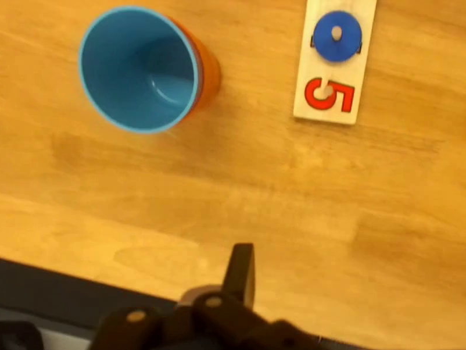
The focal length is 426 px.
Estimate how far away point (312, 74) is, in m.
0.355
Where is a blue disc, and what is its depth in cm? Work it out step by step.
Pixel: (330, 51)
Endpoints: (312, 36), (361, 36)
Span in pixels = 361 - 312 = 49 px
True span ≈ 3.9 cm
Distance = focal length · true span / span in pixels = 426 · 3.9 / 49 = 33.9 cm
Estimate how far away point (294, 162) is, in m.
0.390
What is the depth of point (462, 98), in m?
0.360
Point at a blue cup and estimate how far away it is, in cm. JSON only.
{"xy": [133, 69], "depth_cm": 34.7}
